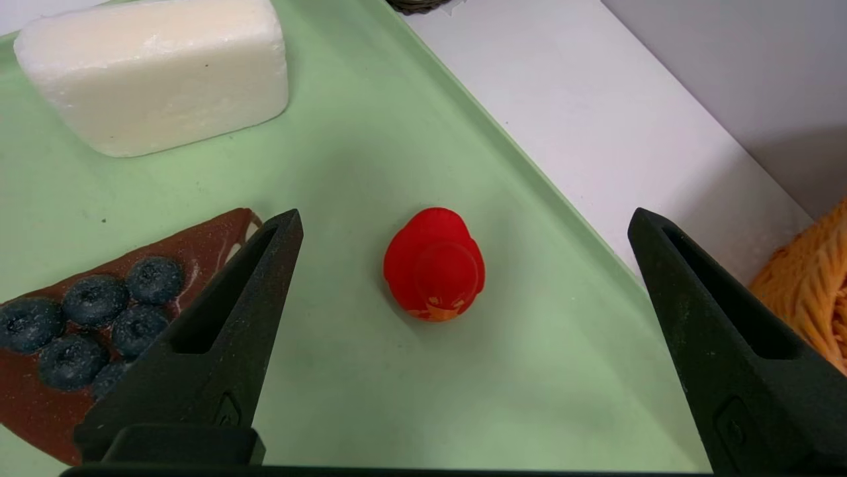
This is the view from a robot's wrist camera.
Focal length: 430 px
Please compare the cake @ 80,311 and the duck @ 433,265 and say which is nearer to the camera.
the cake
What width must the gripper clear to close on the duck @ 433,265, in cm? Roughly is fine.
~4 cm
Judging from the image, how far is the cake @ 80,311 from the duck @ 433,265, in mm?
~115 mm
